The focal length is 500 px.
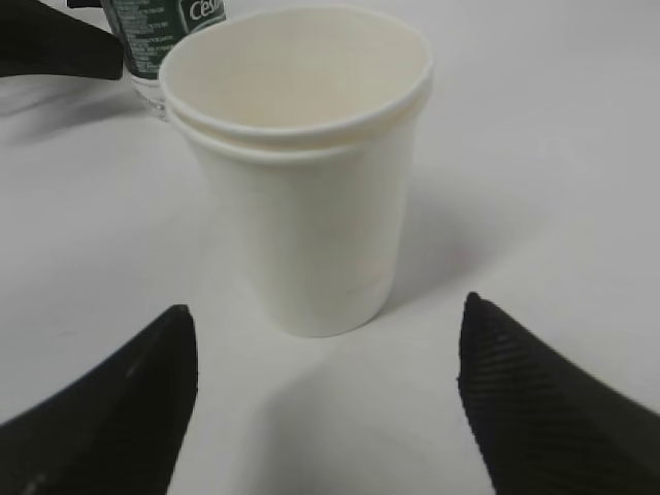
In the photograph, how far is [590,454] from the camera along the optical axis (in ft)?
0.222

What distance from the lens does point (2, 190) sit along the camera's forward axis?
28.0 cm

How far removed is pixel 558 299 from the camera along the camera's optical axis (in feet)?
0.598

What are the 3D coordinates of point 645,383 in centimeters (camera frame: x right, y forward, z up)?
(9.5, 15.5, -4.7)

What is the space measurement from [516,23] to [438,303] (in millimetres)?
266

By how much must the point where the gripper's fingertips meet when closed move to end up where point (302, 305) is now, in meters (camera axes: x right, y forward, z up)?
(-0.009, 0.046, 0.000)

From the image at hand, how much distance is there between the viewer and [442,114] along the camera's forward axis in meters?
0.285

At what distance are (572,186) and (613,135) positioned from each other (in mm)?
47

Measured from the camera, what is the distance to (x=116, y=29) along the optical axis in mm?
284

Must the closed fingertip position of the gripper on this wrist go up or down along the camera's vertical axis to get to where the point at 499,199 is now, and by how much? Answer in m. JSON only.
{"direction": "up", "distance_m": 0.038}

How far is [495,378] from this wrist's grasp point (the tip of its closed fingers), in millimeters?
40

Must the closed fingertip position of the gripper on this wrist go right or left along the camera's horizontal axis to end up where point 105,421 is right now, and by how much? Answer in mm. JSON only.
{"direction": "left", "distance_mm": 31}

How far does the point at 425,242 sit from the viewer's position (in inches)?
8.30

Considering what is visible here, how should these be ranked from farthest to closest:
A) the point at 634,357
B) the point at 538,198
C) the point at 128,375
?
1. the point at 538,198
2. the point at 634,357
3. the point at 128,375

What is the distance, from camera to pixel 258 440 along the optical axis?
158mm

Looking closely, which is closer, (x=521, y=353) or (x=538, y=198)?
(x=521, y=353)

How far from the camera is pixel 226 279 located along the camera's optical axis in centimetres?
21.1

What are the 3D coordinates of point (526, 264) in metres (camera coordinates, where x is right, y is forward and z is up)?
(0.075, 0.195, -0.014)

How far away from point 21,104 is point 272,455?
0.322 m

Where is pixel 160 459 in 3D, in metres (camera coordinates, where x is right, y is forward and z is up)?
(-0.033, 0.097, -0.044)

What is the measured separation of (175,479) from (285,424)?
35 millimetres

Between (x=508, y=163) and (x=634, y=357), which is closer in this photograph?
(x=634, y=357)

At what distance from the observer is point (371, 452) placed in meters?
0.151

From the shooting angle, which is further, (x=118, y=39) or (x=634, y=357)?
(x=118, y=39)

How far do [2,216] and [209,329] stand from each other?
0.148 metres

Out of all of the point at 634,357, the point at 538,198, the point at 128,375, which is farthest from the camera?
the point at 538,198

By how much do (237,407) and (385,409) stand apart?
0.049 meters
